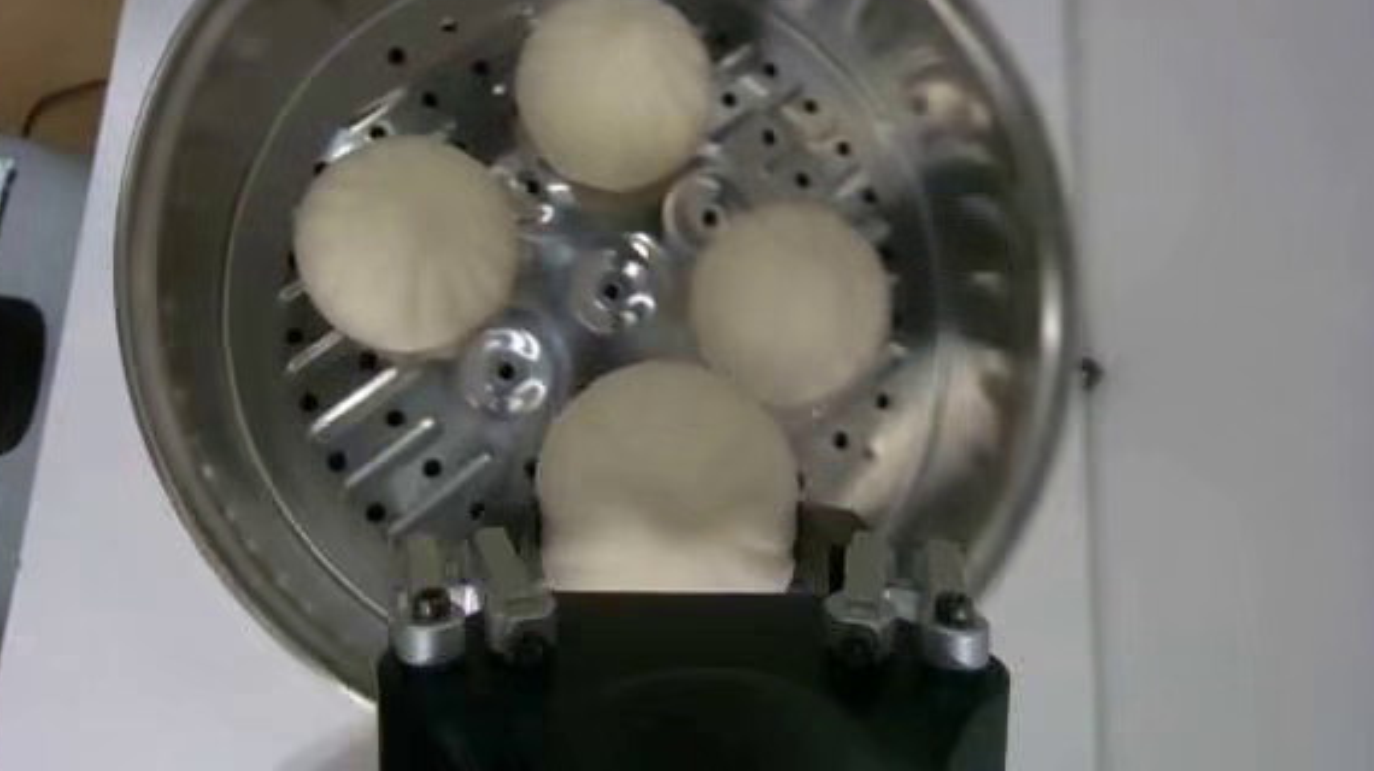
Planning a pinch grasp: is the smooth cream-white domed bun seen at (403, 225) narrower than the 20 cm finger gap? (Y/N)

Y

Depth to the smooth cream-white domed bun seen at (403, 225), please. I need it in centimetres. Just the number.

24.7

